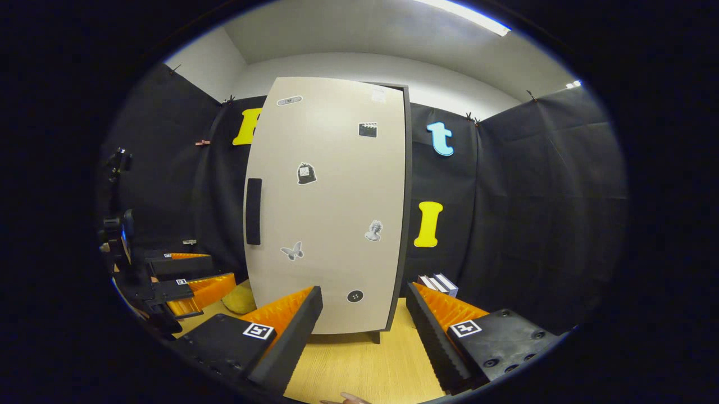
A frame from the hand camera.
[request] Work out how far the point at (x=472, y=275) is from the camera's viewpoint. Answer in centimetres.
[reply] 73.5 centimetres
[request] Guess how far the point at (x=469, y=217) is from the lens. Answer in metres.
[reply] 0.796 metres
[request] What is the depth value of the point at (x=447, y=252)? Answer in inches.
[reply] 31.4 inches
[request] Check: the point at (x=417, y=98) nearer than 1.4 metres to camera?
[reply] yes
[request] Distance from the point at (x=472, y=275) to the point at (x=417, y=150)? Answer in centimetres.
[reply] 77.7 centimetres
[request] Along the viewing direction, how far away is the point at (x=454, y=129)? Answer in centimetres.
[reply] 78.5 centimetres
